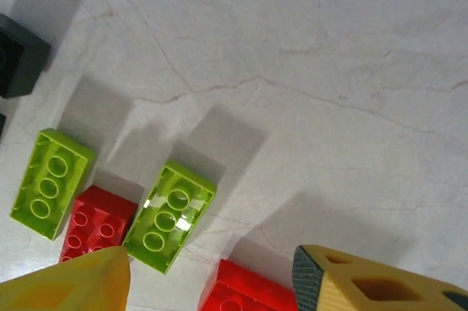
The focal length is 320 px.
required jaw opening for the lime-green lego seen at <60, 162> (cm) = 3.0
depth at the red lego seen at <101, 218> (cm) = 17.5
true distance the lime-green lego seen at <60, 162> to the red lego seen at <101, 218> (cm) = 4.1
the lime-green lego seen at <60, 162> camera range (cm) = 18.3
